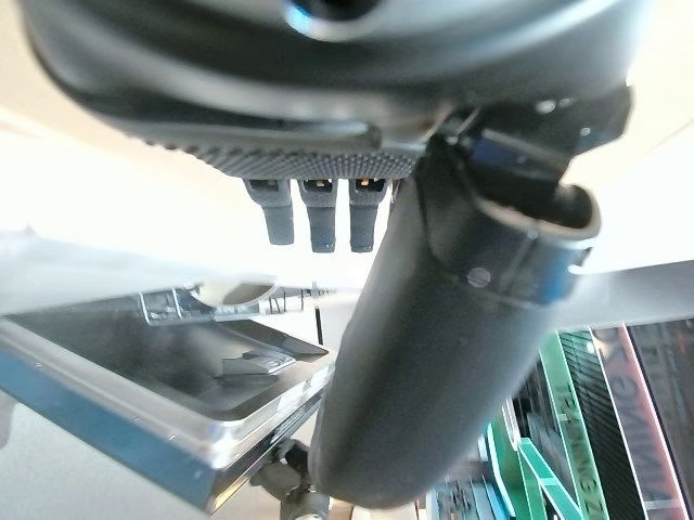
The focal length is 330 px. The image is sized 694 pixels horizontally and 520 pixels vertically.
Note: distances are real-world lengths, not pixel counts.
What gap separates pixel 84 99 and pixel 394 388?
0.073 meters

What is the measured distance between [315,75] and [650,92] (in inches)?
11.24

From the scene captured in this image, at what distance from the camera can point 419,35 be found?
4.1 cm

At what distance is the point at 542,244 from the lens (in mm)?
51

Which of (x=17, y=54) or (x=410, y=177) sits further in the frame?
(x=17, y=54)

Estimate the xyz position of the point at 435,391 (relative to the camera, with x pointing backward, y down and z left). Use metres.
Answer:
(-0.065, 0.023, -0.015)

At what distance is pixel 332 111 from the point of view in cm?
5.2

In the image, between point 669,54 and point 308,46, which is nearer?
point 308,46

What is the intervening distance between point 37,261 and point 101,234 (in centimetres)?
4.4

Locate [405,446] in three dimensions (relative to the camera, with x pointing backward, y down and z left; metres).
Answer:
(-0.074, 0.038, -0.010)

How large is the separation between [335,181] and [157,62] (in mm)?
79

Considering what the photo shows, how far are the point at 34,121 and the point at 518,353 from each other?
6.65 inches

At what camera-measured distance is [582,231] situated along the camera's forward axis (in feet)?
0.172

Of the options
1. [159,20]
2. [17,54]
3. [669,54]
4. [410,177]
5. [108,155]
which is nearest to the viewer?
[159,20]

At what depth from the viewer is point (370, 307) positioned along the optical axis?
6.8 centimetres

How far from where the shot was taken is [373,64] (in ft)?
0.146

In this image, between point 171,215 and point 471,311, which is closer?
point 471,311

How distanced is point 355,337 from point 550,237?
0.042m

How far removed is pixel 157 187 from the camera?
160 millimetres

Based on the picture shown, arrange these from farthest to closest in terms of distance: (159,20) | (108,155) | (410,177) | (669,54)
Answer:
(669,54), (108,155), (410,177), (159,20)

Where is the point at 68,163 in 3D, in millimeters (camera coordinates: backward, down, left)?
(-135, -46, 119)

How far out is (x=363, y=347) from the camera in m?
0.070

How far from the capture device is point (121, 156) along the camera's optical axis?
0.141 m
